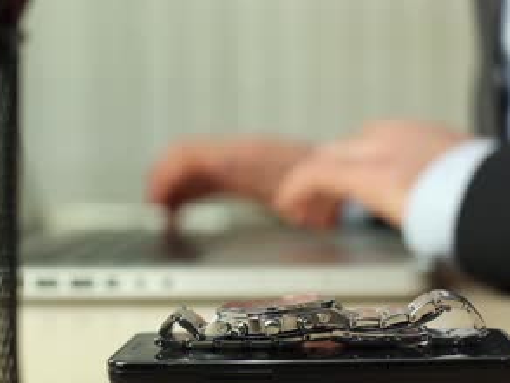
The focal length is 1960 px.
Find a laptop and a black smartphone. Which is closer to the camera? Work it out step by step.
Laptop: at (207, 257), depth ~ 102.1 cm
Black smartphone: at (316, 368), depth ~ 68.5 cm
Compare the depths: 68.5 < 102.1
Answer: black smartphone
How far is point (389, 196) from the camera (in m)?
1.082
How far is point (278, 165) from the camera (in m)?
1.397
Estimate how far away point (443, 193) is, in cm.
96.5
